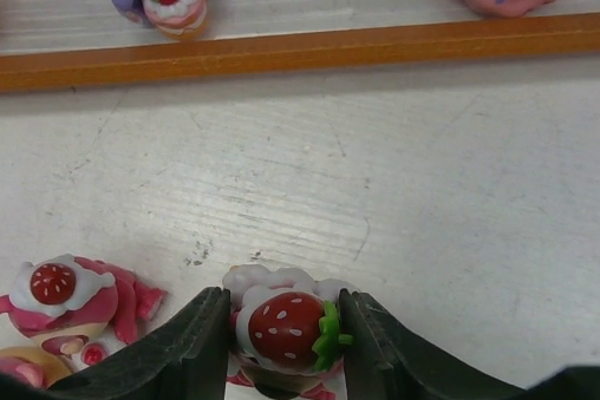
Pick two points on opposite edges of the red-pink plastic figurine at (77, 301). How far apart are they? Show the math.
True size ≈ 3.5 cm
Opposite edges: (48, 350), (102, 262)
Size in the image = √((102 − 48)² + (350 − 262)²) = 103 px
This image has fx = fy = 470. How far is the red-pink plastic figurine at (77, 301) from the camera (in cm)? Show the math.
Distance = focal length × true size / size in the image = 470 × 3.5 / 103 = 16.0 cm
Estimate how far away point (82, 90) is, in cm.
21.8
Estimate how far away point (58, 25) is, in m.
0.223
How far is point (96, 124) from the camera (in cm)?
21.5
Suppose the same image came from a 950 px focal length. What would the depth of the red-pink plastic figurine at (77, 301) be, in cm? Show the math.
Distance = focal length × true size / size in the image = 950 × 3.5 / 103 = 32.3 cm
